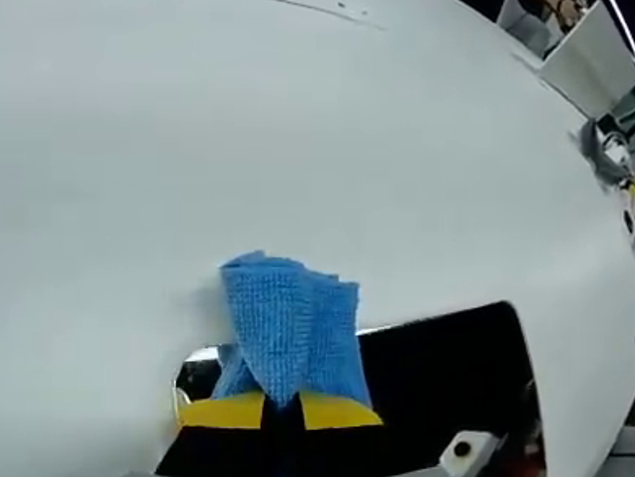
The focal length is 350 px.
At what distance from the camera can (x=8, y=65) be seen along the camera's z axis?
5.96 inches

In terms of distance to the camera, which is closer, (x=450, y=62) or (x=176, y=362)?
(x=176, y=362)

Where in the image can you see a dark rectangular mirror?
(446,362)

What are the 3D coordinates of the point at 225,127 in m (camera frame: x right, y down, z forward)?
(-0.055, -0.069, 0.199)

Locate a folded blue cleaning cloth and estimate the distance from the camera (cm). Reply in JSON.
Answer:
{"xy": [290, 328], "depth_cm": 12.2}

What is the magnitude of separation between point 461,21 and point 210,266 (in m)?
0.895

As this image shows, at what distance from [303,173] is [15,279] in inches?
6.58

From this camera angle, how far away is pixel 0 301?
0.099 meters

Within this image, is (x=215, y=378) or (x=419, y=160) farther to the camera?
(x=419, y=160)

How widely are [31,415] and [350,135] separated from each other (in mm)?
252

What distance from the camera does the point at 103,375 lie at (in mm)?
110

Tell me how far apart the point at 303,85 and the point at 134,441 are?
0.840ft

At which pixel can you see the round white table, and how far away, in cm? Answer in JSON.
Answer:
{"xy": [147, 144], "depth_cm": 17.2}

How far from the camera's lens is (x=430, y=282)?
0.208m

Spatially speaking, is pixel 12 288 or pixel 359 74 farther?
pixel 359 74

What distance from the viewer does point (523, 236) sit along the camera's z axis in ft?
0.954

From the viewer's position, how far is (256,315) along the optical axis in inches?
4.82

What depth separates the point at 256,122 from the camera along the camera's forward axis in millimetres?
211

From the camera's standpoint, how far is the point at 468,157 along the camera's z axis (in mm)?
309

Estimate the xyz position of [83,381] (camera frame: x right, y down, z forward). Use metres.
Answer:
(-0.091, 0.057, 0.104)
